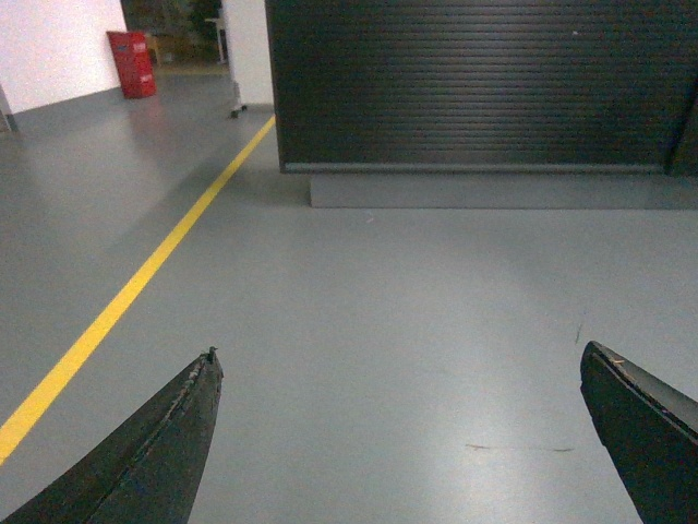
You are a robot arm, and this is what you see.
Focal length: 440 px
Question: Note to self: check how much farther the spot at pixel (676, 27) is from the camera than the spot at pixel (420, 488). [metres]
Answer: Approx. 0.57 m.

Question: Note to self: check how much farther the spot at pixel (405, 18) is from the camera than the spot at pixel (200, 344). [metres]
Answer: Approx. 0.28 m.

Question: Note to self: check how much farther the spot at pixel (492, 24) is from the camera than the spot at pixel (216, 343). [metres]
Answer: Approx. 0.28 m.

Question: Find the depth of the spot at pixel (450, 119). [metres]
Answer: Approx. 1.38 m.

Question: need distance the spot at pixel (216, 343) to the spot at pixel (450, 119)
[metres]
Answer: Approx. 0.97 m.

